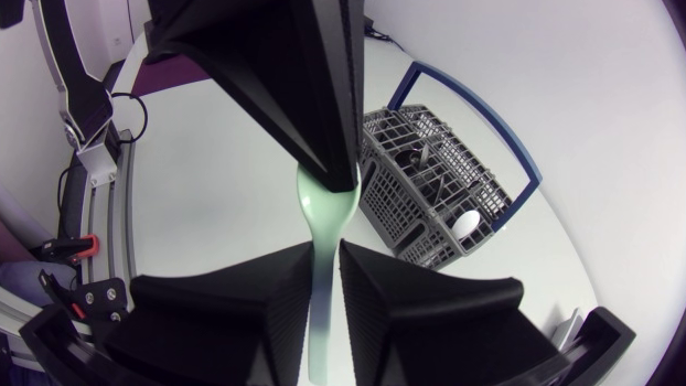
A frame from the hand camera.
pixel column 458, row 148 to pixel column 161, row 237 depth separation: 61 millimeters
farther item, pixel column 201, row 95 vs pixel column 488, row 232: pixel column 201, row 95
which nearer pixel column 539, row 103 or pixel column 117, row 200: pixel column 117, row 200
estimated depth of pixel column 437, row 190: 284 millimeters
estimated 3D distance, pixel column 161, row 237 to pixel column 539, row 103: 861 millimeters
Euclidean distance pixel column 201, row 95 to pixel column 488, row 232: 578 millimeters
